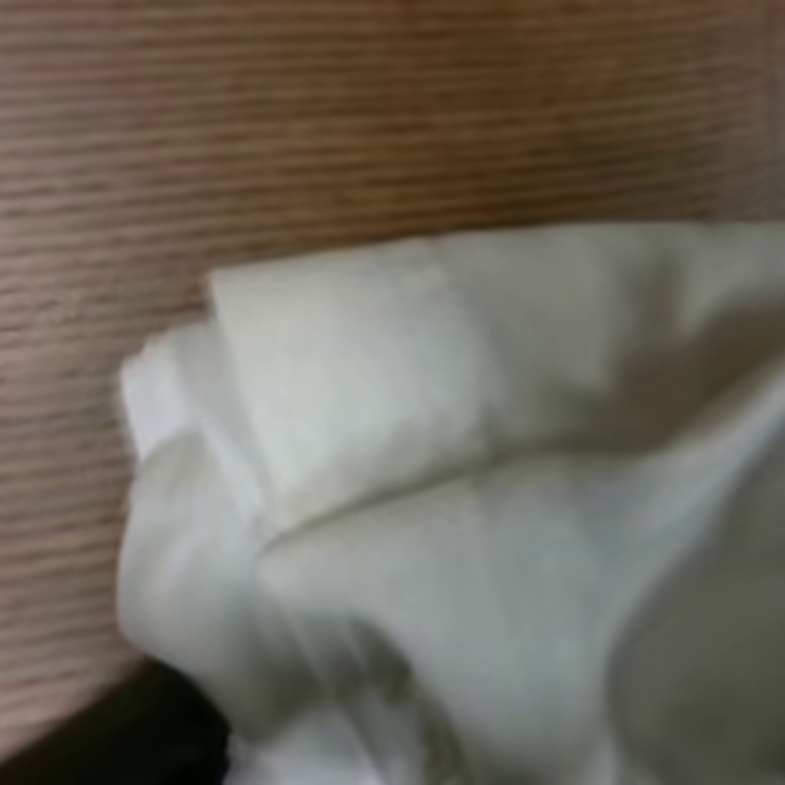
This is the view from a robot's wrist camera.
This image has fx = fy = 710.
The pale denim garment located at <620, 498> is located 27 millimetres from the end effector's fingertips.
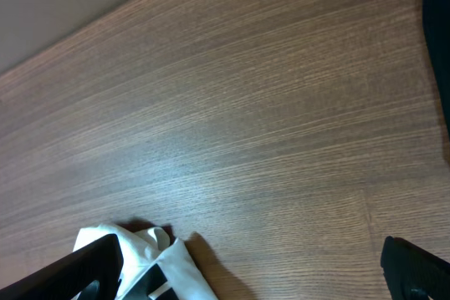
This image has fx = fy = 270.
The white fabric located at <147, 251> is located 242 millimetres from the end effector's fingertips.
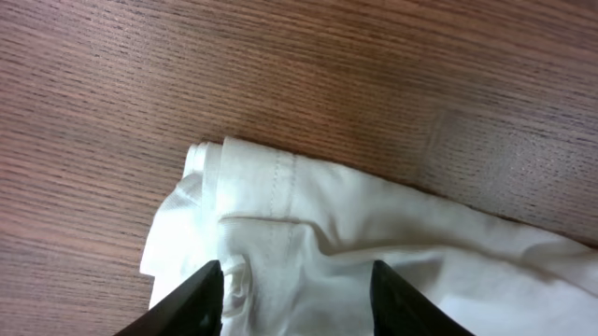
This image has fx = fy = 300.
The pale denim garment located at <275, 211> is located 29 millimetres from the end effector's fingertips.
